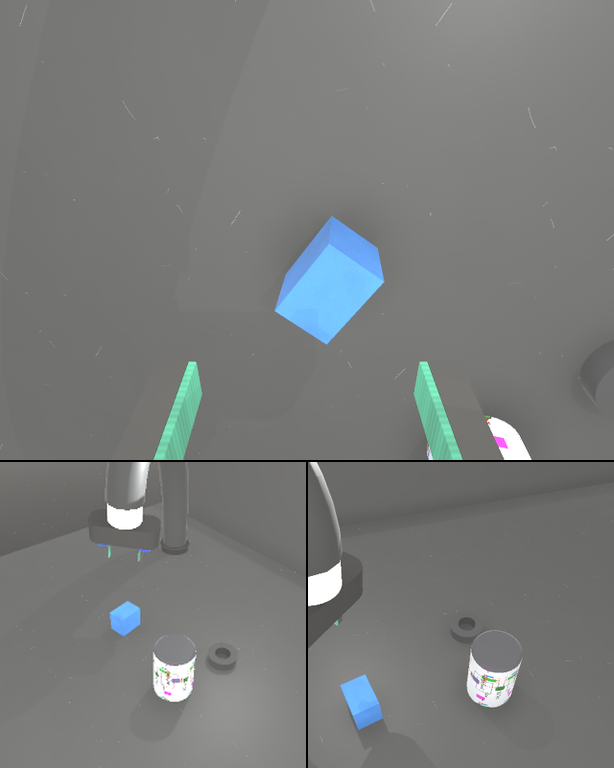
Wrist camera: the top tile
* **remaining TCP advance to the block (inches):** 4.2
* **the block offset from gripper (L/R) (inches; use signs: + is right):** 0.5
